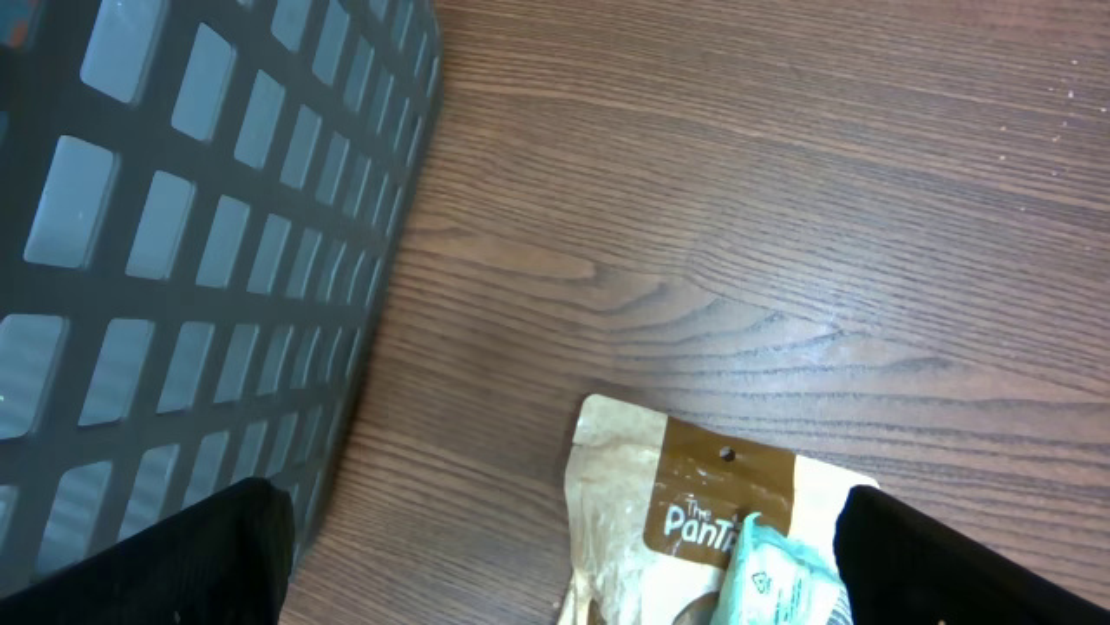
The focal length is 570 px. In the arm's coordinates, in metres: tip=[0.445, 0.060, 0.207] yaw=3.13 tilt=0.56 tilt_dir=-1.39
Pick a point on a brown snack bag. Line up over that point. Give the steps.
Brown snack bag: pixel (668, 480)
Going straight down, the gripper lands at: (598, 416)
Error right in the picture ≈ 0.034 m
Error up in the picture ≈ -0.029 m
Picture right, in the arm's axes = (cos(yaw), sin(yaw)) = (cos(3.13), sin(3.13)) = (-1.000, 0.012)
Picture up, in the arm's axes = (-sin(yaw), cos(yaw)) = (-0.012, -1.000)
Move = error right × picture right + error up × picture up = 0.034 × (-1.000, 0.012) + (-0.029) × (-0.012, -1.000) = (-0.034, 0.029) m
New position = tip + move = (0.445, 0.060) + (-0.034, 0.029) = (0.411, 0.089) m
Distance to move = √((-0.034)² + 0.029²) = 0.045 m
Lined up before moving (within 0.02 m)? 0.045 ≥ 0.02, so no
